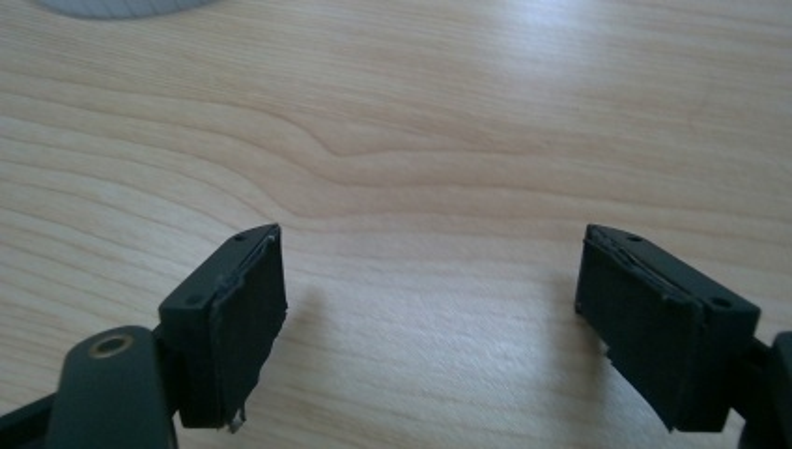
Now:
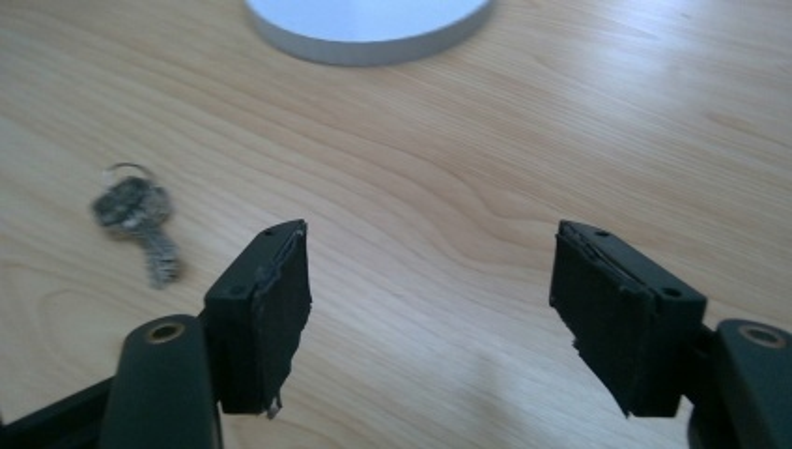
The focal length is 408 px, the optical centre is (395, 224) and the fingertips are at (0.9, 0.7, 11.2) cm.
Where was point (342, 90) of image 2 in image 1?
[138, 45]
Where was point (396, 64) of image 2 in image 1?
[211, 4]
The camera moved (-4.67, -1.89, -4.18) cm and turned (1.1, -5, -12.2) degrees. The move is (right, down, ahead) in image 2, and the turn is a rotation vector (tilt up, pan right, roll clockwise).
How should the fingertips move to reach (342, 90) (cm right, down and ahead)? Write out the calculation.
Match in image 1: (138, 45)
Lens distortion: small
Without the rotation = (138, 45) rotated by (-1.1, 5, 12.2) degrees = (227, 18)
Parallax in x = 227 - 342 = -115 px
Pixels from centre = 227 - 395 = -168 px
Depth = (focal length * move right - pixels from centre * move ahead) / parallax = (408 * (-4.67) - (-168) * (-4.18)) / (-115) = (-1905.36 - 702.24) / (-115) = -2607.6 / (-115) = 22.7 cm
Right of the camera = (x - centre x) * depth / focal length = (342 - 395) * 22.7 / 408 = -2.9 cm
Down from the camera = (y - centre y) * depth / focal length = (90 - 224) * 22.7 / 408 = -7.5 cm
Offset = (right, down, depth) - fingertips = (-2.9, -7.5, 22.7) - (0.9, 0.7, 11.2) = (-3.8, -8.2, 11.5) cm
Between the fingers? no
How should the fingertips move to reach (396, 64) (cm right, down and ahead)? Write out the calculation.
Match in image 1: (211, 4)
Lens distortion: small
Without the rotation = (211, 4) rotated by (-1.1, 5, 12.2) degrees = (301, -9)
Parallax in x = 301 - 396 = -95 px
Pixels from centre = 301 - 395 = -94 px
Depth = (focal length * move right - pixels from centre * move ahead) / parallax = (408 * (-4.67) - (-94) * (-4.18)) / (-95) = (-1905.36 - 392.92) / (-95) = -2298.28 / (-95) = 24.2 cm
Right of the camera = (x - centre x) * depth / focal length = (396 - 395) * 24.2 / 408 = 0.1 cm
Down from the camera = (y - centre y) * depth / focal length = (64 - 224) * 24.2 / 408 = -9.5 cm
Offset = (right, down, depth) - fingertips = (0.1, -9.5, 24.2) - (0.9, 0.7, 11.2) = (-0.8, -10.2, 13.0) cm
Between the fingers? no
